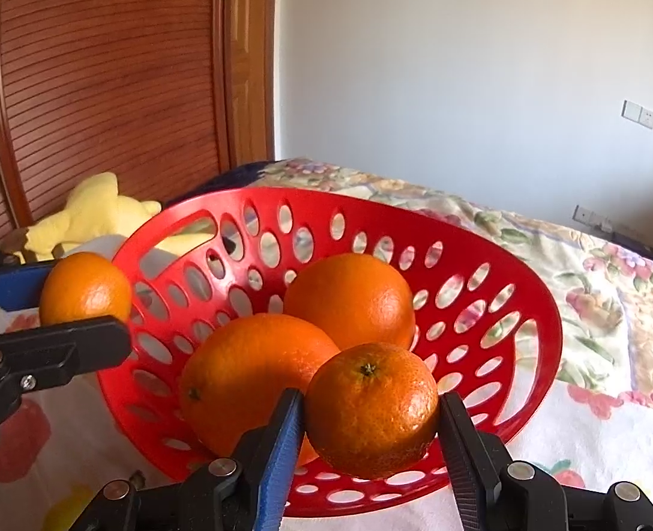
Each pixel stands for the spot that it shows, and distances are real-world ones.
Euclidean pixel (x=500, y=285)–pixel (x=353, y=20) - 75.3 inches
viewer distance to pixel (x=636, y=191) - 51.2 inches
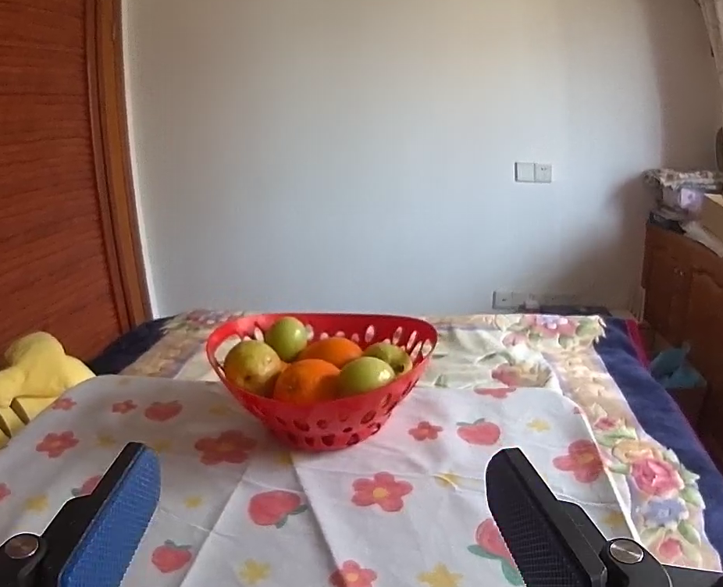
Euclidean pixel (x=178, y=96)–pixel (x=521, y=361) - 77.5 inches
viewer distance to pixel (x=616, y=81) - 71.7 inches
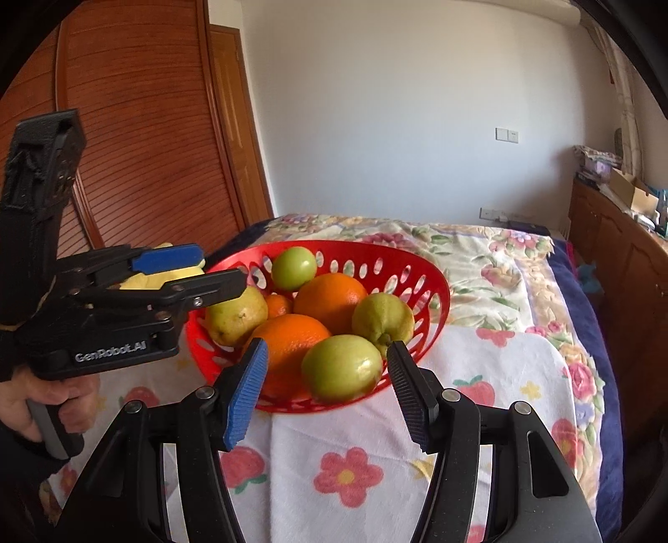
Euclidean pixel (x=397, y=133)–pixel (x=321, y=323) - 69.2 inches
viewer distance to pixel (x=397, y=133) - 61.0 inches
